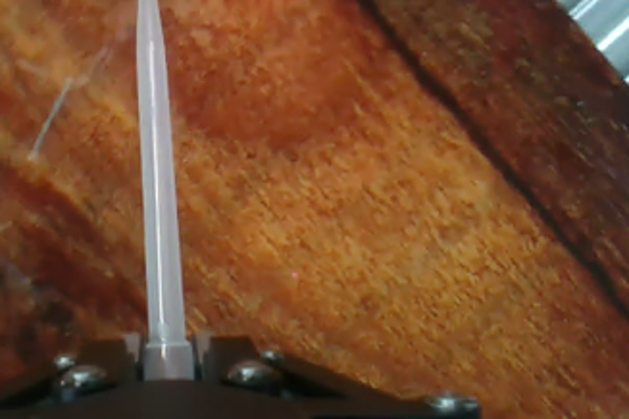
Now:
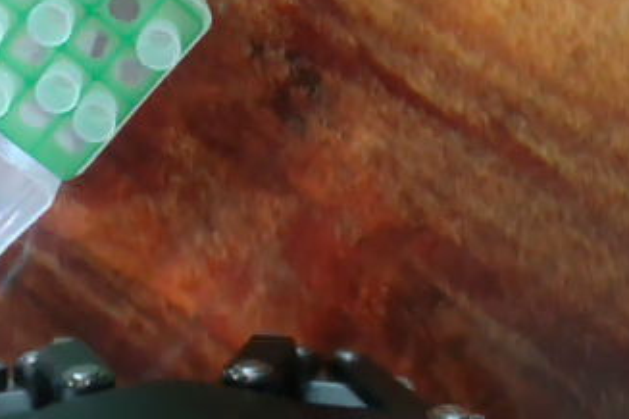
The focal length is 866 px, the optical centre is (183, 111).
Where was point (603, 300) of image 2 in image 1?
out of view
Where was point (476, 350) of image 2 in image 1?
out of view
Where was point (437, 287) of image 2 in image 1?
out of view
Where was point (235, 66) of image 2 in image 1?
out of view
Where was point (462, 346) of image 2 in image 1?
out of view
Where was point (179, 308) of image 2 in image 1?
out of view
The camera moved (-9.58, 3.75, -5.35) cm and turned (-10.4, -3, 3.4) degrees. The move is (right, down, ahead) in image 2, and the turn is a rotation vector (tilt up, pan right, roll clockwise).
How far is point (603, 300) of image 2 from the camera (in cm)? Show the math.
Same point in image 1: out of view, so can't triangulate
Depth ≈ 48.5 cm
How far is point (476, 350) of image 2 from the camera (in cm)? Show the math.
Same point in image 1: out of view, so can't triangulate
Depth ≈ 49.8 cm
